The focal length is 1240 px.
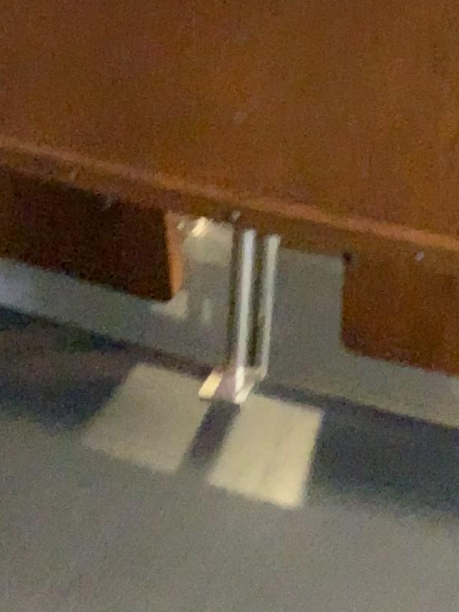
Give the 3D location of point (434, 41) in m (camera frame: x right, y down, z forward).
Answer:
(0.21, -0.27, 1.24)

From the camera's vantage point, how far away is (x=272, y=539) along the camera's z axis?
1402mm

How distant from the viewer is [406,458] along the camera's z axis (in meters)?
1.56

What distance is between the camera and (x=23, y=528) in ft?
4.59

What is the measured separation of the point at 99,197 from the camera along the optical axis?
1553 millimetres

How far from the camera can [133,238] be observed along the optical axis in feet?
5.39

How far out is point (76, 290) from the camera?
210 cm

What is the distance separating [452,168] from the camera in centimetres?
132

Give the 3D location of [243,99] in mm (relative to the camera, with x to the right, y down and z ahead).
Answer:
(16, -229, 1359)

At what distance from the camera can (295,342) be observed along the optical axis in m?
2.24

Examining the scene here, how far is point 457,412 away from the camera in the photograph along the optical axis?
5.90 feet
